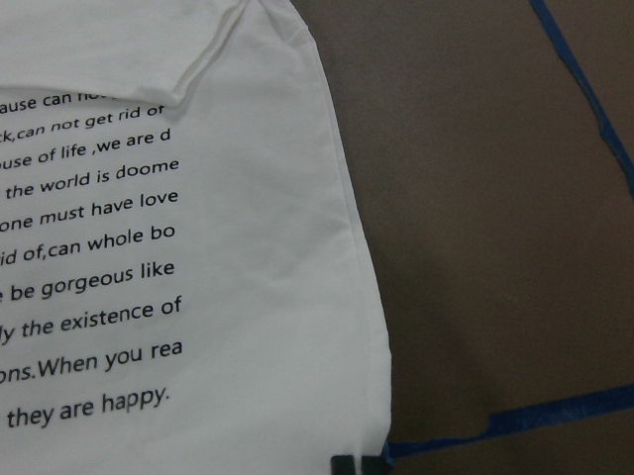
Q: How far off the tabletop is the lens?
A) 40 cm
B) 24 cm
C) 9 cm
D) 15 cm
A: B
